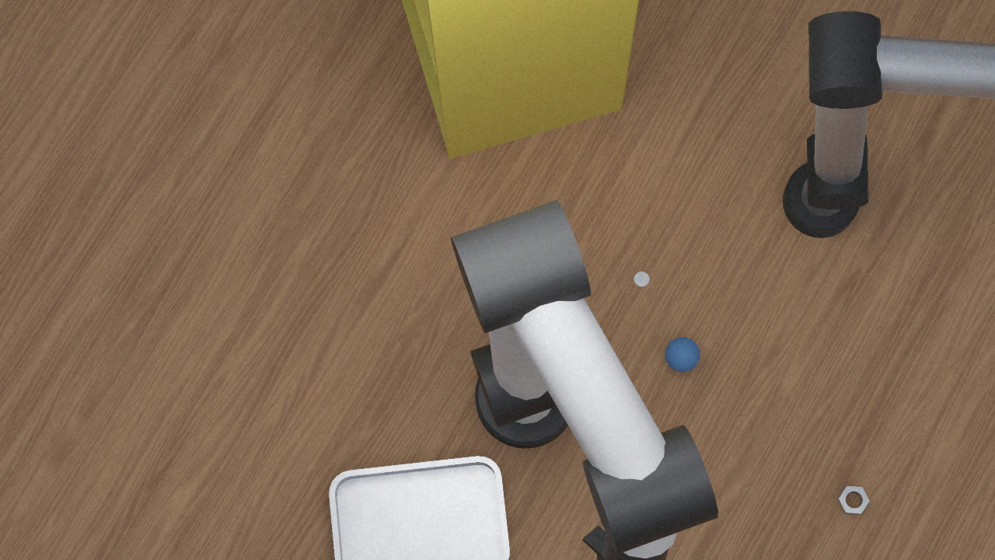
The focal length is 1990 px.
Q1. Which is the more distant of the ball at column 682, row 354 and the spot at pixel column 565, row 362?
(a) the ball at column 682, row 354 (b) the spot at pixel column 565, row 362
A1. a

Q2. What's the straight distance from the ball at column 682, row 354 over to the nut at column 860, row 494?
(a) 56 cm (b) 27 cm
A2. b

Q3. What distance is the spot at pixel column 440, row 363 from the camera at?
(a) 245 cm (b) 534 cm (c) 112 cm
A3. a

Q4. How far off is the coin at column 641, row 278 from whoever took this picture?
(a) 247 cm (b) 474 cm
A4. a

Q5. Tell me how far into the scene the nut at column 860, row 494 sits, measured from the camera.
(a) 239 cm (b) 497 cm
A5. a

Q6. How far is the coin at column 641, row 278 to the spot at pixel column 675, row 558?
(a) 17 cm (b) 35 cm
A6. b

